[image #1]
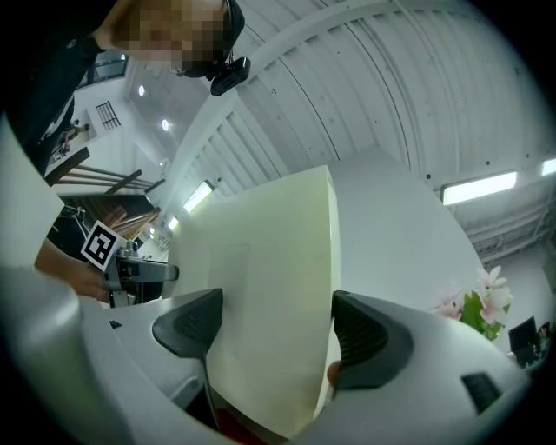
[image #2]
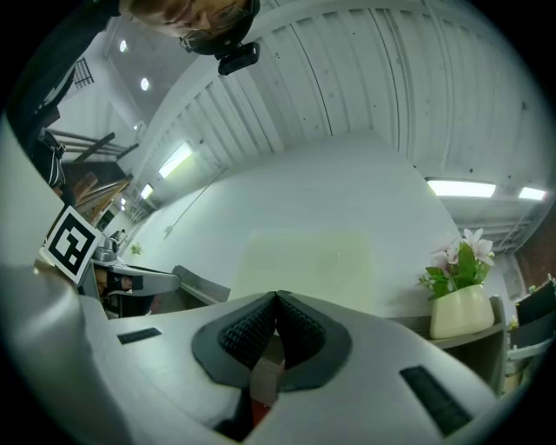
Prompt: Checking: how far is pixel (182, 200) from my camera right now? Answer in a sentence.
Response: In this image, the depth of pixel (182, 200) is roughly 2.09 meters.

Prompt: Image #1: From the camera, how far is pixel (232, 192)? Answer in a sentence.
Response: In camera coordinates, pixel (232, 192) has a depth of 2.41 meters.

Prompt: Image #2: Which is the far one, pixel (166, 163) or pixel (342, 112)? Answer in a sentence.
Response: For pixel (166, 163) versus pixel (342, 112), the deeper object is pixel (166, 163).

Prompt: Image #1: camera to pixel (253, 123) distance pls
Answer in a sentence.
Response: Relative to the camera, pixel (253, 123) sits at a depth of 1.25 meters.

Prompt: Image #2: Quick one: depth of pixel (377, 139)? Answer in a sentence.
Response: Pixel (377, 139) appears at a camera distance of 0.89 meters.

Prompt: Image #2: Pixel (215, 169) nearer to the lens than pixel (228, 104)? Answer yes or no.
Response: no

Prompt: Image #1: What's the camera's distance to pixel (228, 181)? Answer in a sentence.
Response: Looking through the camera, pixel (228, 181) is about 2.28 meters away.

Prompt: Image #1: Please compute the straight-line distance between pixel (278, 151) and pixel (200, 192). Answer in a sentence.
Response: The distance separating pixel (278, 151) and pixel (200, 192) is roughly 1.62 meters.

